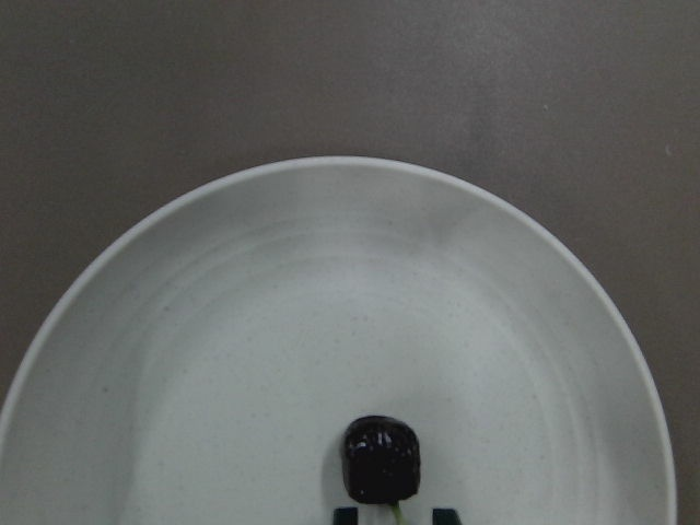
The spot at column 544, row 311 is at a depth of 0.172 metres.
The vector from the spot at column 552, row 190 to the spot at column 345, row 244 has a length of 0.085 metres.
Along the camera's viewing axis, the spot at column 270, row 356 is 0.173 metres out.
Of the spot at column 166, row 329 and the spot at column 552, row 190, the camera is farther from the spot at column 552, row 190.
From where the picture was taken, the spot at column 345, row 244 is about 0.177 metres away.
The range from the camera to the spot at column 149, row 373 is 0.165 metres.
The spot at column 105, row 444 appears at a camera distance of 0.160 metres.
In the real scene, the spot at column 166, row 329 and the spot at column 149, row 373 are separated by 0.015 metres, point to point.
